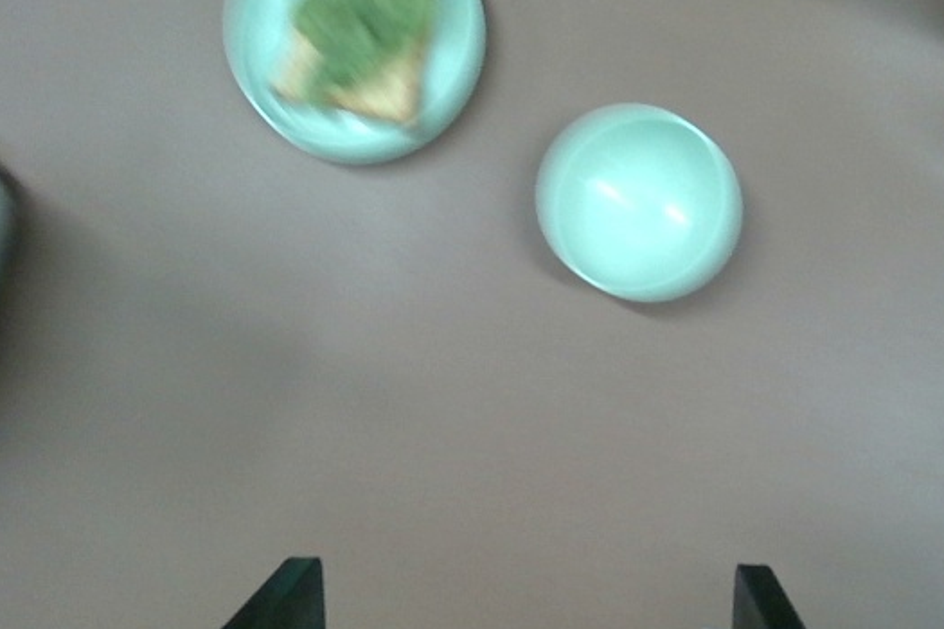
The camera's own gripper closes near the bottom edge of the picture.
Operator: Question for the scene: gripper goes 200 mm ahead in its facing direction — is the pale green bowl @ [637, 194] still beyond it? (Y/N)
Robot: Y
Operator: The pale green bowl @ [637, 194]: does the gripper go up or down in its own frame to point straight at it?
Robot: up
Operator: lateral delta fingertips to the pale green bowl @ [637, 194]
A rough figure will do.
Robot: 6 cm to the right
